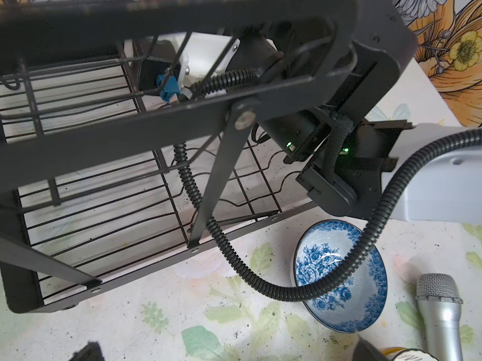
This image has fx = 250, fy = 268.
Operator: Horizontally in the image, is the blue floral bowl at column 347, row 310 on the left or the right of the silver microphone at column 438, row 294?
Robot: Left
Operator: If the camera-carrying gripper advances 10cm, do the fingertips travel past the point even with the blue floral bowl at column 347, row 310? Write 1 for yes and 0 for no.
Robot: 0
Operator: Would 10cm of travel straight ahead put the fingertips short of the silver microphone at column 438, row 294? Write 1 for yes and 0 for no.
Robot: 1
